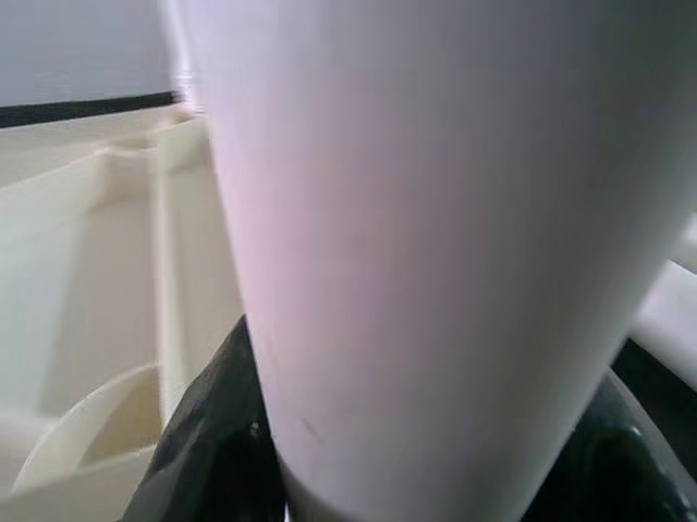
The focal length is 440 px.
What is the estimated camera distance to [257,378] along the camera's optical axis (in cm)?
6.4

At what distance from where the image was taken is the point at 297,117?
5.1 cm

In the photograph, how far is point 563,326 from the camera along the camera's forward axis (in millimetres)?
61

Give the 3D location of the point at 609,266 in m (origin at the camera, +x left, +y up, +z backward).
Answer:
(-0.042, -0.002, -0.071)

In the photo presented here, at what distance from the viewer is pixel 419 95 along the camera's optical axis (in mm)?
46

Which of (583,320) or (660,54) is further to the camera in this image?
(583,320)

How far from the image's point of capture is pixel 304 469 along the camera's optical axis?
60 mm

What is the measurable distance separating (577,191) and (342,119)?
0.094 feet

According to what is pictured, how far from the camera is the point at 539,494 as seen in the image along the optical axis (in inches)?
2.46

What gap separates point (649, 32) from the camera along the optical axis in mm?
43

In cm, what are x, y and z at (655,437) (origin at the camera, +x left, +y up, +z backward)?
(-4.3, -2.5, -6.2)

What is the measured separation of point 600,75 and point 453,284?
0.027 meters

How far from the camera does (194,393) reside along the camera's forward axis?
65 millimetres

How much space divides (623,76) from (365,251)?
3.3 centimetres

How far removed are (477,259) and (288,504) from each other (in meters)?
0.045

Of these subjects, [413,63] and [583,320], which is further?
[583,320]

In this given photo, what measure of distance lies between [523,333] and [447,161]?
0.084ft

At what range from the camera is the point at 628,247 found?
0.253 feet

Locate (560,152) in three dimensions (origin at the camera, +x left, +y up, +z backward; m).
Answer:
(-0.023, 0.011, -0.048)

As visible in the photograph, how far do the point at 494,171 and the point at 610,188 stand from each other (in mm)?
17
